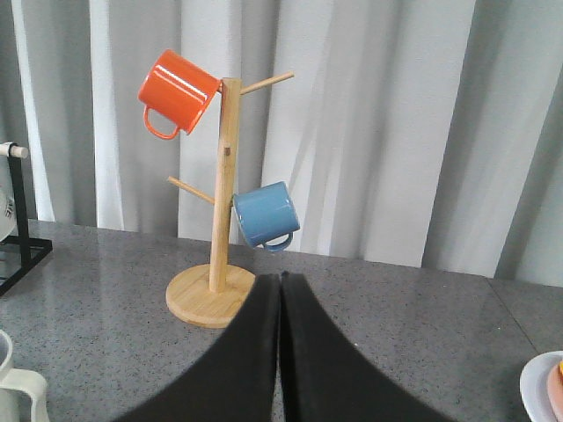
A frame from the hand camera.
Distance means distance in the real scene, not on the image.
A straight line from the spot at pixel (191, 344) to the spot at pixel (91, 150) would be 39 centimeters long.
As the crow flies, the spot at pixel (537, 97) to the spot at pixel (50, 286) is 70 centimeters.
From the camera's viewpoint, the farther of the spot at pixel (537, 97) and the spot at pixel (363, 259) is the spot at pixel (363, 259).
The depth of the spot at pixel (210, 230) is 73 centimeters.
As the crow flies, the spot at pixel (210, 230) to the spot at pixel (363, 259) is 26 centimeters.
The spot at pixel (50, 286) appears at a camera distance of 57 centimeters.
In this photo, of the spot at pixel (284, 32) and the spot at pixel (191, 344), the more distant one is the spot at pixel (284, 32).
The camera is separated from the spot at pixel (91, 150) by 72 centimeters.
